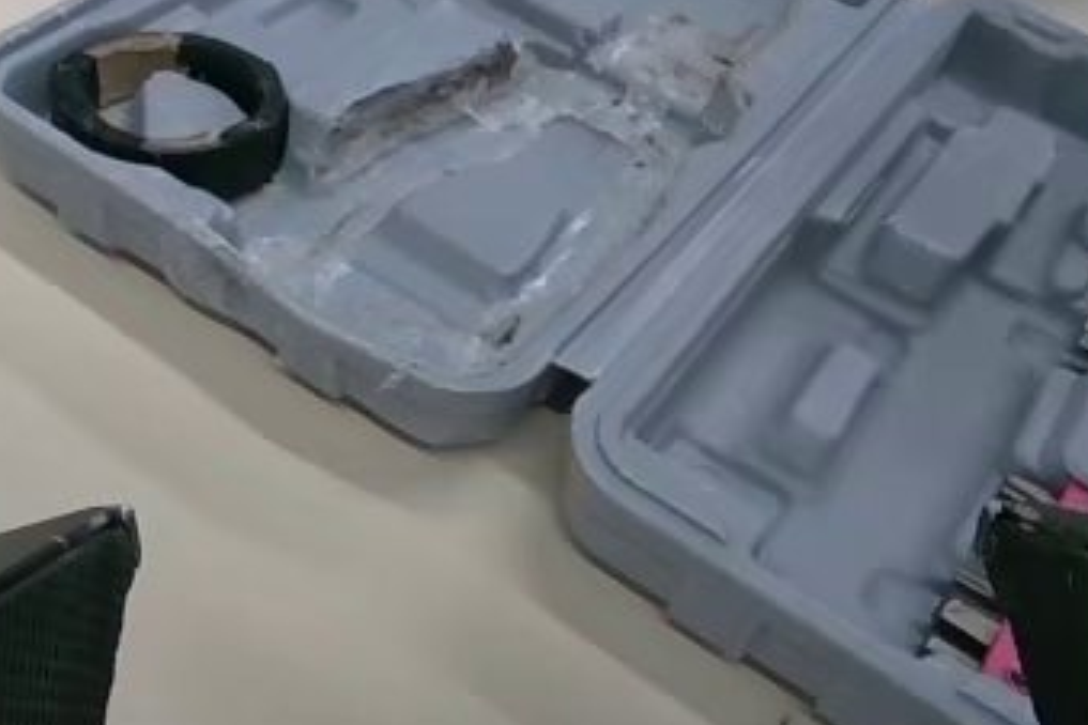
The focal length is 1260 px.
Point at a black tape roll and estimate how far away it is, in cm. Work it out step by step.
Location: (235, 158)
Endpoints: (61, 58), (286, 144)
Size in pixels = √((286 − 61)² + (144 − 58)²) = 241 px
Physical size ≈ 4.6 cm
Depth = focal length × physical size ÷ size in pixels = 1260 × 4.6 ÷ 241 = 24.0 cm
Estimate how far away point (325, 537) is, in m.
0.196
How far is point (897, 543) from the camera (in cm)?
20.0
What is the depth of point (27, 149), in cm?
21.9
